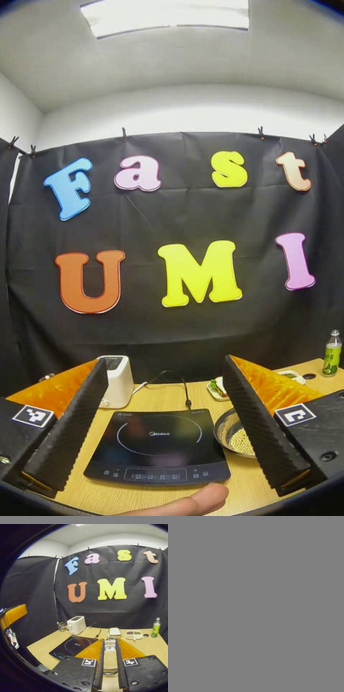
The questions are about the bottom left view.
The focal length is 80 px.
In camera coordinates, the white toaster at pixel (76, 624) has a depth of 740 millimeters.
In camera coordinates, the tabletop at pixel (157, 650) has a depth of 238 millimeters.
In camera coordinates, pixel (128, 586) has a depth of 745 millimeters.
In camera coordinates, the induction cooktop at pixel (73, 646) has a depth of 490 millimeters.
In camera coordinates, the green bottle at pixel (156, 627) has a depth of 358 millimeters.
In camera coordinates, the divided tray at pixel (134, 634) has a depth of 531 millimeters.
